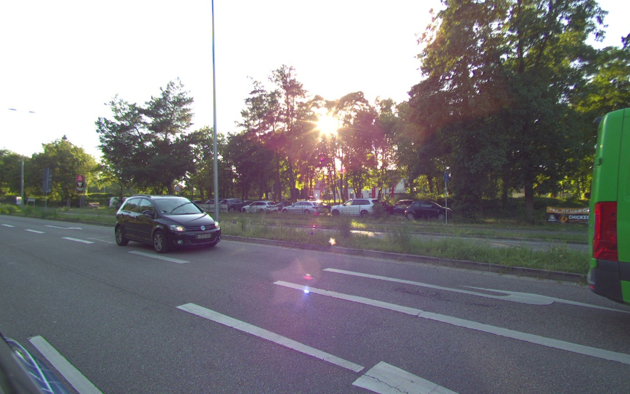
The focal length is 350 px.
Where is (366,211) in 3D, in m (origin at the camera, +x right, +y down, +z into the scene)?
(4.42, 1.21, 30.21)

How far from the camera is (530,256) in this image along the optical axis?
7041 mm

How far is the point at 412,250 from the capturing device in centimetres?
833

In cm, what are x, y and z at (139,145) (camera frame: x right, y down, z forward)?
(-1979, -570, 3918)

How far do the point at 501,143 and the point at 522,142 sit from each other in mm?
2282

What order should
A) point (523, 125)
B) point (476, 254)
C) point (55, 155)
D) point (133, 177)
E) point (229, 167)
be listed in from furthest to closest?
1. point (55, 155)
2. point (229, 167)
3. point (133, 177)
4. point (523, 125)
5. point (476, 254)

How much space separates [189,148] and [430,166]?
105 ft

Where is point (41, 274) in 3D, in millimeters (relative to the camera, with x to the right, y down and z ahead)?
(-5562, 1533, 7065)

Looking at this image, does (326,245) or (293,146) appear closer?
(326,245)

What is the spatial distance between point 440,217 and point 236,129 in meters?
39.8

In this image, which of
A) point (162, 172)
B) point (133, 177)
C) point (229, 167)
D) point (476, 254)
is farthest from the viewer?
point (229, 167)

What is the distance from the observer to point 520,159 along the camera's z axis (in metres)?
21.6

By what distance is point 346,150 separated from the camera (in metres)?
45.1

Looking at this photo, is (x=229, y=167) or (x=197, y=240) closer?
(x=197, y=240)

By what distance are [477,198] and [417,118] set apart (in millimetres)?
7902

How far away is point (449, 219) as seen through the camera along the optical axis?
81.6 feet

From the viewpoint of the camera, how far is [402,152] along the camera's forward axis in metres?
35.5

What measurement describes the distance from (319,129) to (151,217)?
122ft

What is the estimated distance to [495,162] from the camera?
1874 centimetres

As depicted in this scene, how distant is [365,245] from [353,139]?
1449 inches

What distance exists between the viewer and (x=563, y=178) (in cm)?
2024

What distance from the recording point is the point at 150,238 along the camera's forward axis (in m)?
9.66

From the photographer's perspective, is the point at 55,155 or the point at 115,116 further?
the point at 55,155
